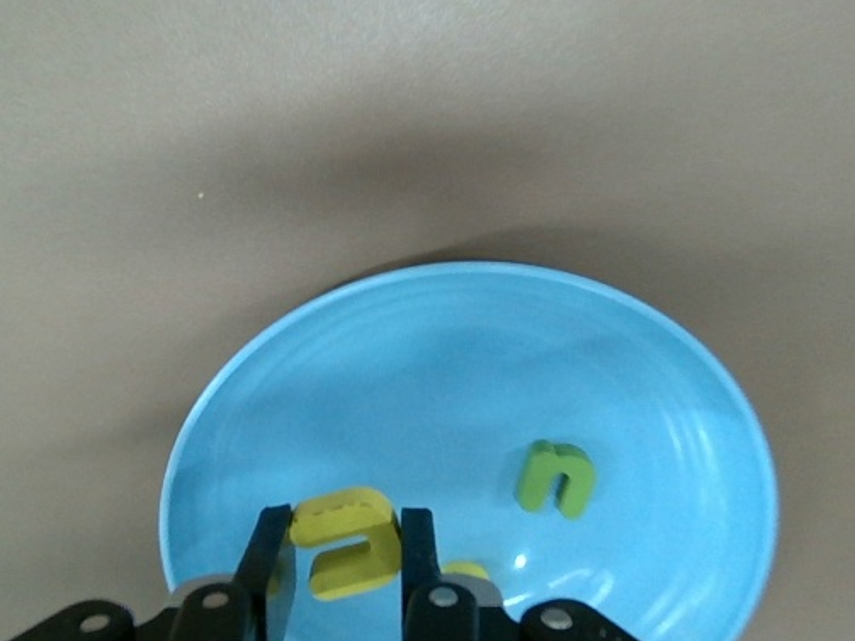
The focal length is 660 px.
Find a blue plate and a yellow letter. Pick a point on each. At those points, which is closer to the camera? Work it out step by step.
Blue plate: pixel (481, 374), depth ~ 21.0 cm
Yellow letter: pixel (347, 555), depth ~ 15.2 cm
Comparison: 15.2 < 21.0
Answer: yellow letter
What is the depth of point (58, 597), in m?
0.24
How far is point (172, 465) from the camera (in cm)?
19.6
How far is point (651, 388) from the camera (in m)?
0.21
